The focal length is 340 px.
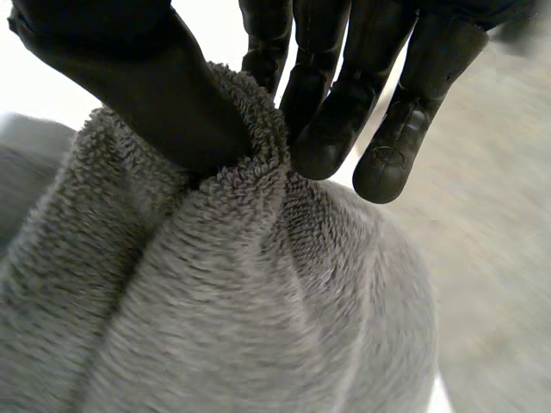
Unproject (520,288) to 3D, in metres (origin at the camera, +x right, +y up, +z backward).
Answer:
(0.405, -0.139, -0.548)

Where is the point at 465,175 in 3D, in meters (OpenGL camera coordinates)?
(0.384, 0.055, -0.672)

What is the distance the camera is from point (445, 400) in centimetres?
54.1

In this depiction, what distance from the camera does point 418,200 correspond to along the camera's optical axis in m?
0.715

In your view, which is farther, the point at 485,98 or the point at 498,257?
the point at 485,98

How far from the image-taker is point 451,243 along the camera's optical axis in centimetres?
64.1

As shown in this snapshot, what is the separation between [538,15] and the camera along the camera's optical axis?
2.323 ft

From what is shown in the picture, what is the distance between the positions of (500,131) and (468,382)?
467 millimetres

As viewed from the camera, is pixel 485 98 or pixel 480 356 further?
pixel 485 98

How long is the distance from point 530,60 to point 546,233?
1.213ft

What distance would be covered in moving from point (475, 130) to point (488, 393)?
48.6 cm

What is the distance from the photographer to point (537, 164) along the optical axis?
23.56 inches

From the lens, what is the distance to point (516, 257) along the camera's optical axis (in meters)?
0.566

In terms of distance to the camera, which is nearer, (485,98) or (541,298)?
(541,298)

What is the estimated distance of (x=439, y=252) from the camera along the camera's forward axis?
25.55 inches

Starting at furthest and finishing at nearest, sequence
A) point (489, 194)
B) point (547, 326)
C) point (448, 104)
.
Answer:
point (448, 104) > point (489, 194) > point (547, 326)

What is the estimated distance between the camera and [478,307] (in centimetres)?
57.6

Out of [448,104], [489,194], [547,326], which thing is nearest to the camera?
[547,326]

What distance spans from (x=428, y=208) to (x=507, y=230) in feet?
0.475

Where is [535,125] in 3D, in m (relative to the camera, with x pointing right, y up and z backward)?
(0.491, 0.146, -0.625)

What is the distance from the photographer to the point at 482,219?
24.50 inches

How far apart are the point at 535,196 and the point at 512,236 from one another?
80 mm

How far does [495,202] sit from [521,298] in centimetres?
17.4
